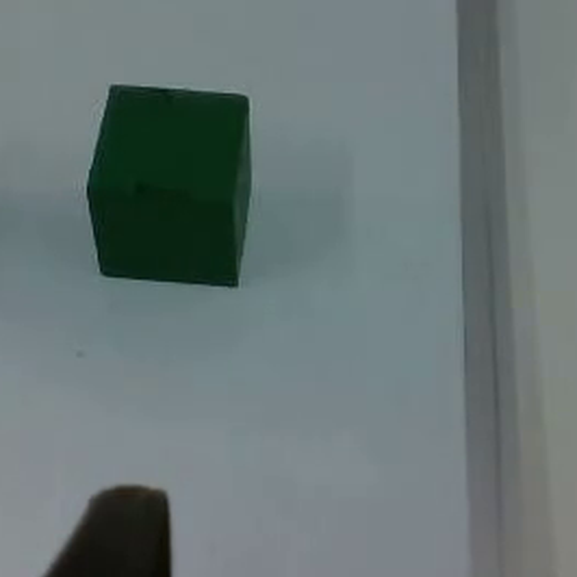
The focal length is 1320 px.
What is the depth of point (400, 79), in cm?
53.3
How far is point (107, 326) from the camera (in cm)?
46.1
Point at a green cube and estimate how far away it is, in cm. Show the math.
Location: (172, 159)
Endpoints: (161, 278), (176, 90)
Size in pixels = sqrt((176 - 161)**2 + (278 - 90)**2) = 189 px
Real size ~ 6.6 cm
Distance = focal length * real size / size in pixels = 1320 * 6.6 / 189 = 46.1 cm
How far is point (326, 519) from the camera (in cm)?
41.0
